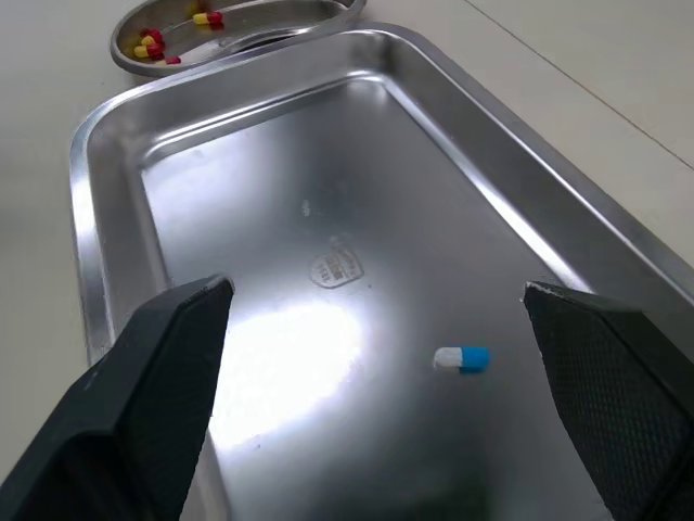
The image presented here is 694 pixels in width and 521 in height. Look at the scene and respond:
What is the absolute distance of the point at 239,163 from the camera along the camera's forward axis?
0.248 metres

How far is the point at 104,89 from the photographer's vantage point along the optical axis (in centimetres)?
30.0

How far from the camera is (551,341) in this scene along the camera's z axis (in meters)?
0.090

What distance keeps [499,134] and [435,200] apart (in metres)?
0.049

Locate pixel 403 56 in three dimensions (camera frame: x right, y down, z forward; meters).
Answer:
(0.038, -0.132, 0.269)

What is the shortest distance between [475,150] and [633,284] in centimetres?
10.6

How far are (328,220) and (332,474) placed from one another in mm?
119

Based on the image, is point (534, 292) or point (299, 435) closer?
point (534, 292)

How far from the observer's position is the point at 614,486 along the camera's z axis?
6.9 centimetres

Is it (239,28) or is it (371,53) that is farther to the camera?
(239,28)

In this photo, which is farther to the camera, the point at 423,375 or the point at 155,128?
the point at 155,128

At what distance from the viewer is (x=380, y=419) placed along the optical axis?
0.160 meters

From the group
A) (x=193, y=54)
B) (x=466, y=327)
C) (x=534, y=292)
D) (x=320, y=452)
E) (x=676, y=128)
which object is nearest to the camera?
(x=534, y=292)

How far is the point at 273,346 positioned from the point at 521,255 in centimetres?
12.0

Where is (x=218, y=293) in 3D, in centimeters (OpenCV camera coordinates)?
(-2.7, 0.7, 9.1)

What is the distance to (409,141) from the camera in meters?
0.248

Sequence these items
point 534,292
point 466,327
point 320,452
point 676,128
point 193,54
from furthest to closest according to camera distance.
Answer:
point 193,54, point 676,128, point 466,327, point 320,452, point 534,292

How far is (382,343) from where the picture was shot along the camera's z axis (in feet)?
0.582

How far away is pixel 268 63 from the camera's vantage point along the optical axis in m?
0.267

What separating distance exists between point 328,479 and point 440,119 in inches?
7.96

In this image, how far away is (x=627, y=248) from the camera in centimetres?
17.1

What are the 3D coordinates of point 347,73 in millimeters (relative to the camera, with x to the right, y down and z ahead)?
(2, -127, 282)

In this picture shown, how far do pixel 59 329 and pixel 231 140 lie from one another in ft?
0.457
